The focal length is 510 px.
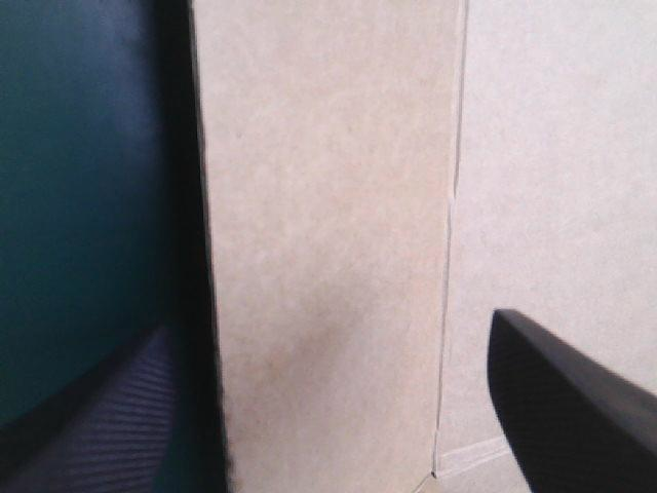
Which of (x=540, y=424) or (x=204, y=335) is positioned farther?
(x=204, y=335)

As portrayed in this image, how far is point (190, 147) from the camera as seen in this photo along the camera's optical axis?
0.435 ft

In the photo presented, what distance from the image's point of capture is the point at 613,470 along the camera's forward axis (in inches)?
2.83

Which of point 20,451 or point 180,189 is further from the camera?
point 180,189

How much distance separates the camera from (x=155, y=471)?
106 millimetres

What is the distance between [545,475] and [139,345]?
0.082 m

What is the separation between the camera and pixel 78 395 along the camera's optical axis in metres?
0.086

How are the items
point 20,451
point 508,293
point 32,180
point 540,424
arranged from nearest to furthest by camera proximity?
point 20,451
point 540,424
point 32,180
point 508,293

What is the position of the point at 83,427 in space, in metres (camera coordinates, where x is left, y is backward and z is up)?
(0.037, -0.079, -0.032)

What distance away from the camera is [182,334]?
144 millimetres

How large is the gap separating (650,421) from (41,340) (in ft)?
0.428

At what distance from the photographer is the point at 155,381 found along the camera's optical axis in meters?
0.106

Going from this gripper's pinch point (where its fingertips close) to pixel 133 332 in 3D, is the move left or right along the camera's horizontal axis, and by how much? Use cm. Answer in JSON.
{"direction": "left", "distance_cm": 5.3}

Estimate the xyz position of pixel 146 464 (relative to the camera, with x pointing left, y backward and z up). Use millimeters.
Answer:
(35, -102, -48)

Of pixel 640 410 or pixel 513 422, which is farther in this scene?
pixel 513 422

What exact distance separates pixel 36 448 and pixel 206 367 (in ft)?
0.262

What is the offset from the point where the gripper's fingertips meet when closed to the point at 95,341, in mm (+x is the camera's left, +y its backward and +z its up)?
(62, -15, 0)

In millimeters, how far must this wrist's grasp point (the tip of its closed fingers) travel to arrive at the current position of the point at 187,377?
52

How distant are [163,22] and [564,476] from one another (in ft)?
0.415

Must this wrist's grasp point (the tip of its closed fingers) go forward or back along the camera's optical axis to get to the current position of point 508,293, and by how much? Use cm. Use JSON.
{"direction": "forward", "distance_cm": 7.5}

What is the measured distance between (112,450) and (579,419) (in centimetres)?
7.8

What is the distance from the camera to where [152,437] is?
0.104 metres

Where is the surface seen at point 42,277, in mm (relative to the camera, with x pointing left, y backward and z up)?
(69, -127, -14)

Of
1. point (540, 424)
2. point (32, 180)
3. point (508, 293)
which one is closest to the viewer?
point (540, 424)

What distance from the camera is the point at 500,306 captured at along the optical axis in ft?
0.640

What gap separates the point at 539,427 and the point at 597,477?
1.9 cm

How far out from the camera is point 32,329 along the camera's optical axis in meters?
0.128
